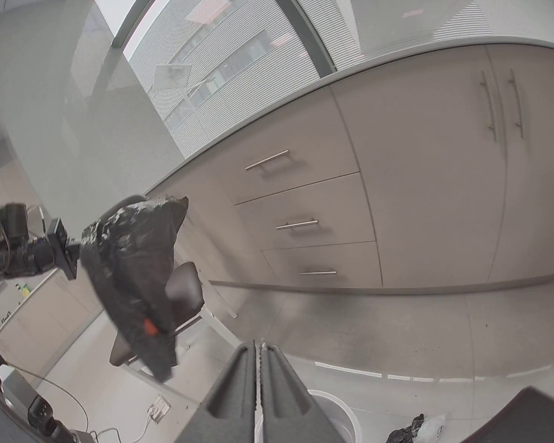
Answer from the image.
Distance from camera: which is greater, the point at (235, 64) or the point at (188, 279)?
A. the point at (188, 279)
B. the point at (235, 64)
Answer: B
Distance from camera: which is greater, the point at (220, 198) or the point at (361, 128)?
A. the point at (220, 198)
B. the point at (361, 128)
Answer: A
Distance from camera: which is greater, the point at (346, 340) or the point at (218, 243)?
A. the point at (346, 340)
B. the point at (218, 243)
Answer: B
